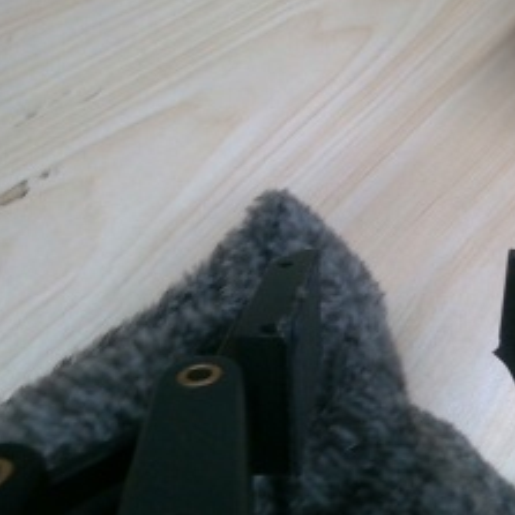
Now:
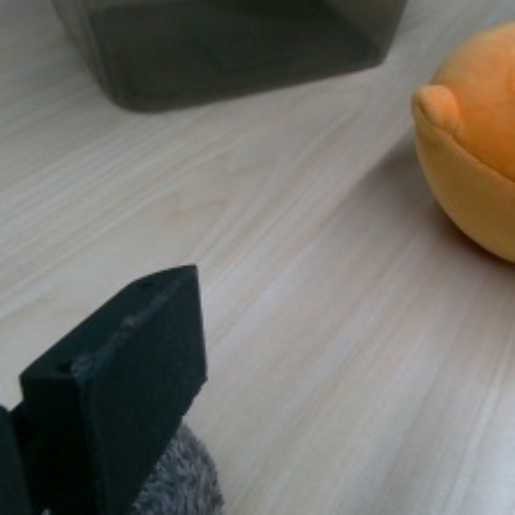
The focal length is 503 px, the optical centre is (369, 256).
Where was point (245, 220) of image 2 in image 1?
[392, 52]
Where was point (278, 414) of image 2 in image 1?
[431, 257]
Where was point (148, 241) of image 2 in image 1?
[291, 58]
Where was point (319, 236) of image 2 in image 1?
[471, 81]
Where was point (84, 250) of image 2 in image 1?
[224, 58]
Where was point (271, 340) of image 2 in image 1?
[423, 182]
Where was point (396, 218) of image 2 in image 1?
out of view
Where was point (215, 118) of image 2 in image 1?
out of view
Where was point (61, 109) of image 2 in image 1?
out of view
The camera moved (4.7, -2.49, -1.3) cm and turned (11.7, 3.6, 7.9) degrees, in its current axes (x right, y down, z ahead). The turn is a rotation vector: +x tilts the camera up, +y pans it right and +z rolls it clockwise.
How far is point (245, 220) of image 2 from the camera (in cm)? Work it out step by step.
Same point in image 1: (392, 52)
Lens distortion: small
Corrected for the turn = (392, 52) rotated by (-11.7, -3.6, -7.9) degrees = (340, 165)
Parallax in x = 340 - 245 = 95 px
Pixels from centre = 340 - 369 = -29 px
Depth = (focal length * move right - pixels from centre * move ahead) / parallax = (503 * 4.7 - (-29) * (-1.3)) / 95 = (2364.1 - 37.7) / 95 = 2326.4 / 95 = 24.5 cm
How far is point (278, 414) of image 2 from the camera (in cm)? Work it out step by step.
Same point in image 1: (431, 257)
Lens distortion: small
Corrected for the turn = (431, 257) rotated by (-11.7, -3.6, -7.9) degrees = (407, 354)
Parallax in x = 407 - 278 = 129 px
Pixels from centre = 407 - 369 = 38 px
Depth = (focal length * move right - pixels from centre * move ahead) / parallax = (503 * 4.7 - 38 * (-1.3)) / 129 = (2364.1 - (-49.4)) / 129 = 2413.5 / 129 = 18.7 cm
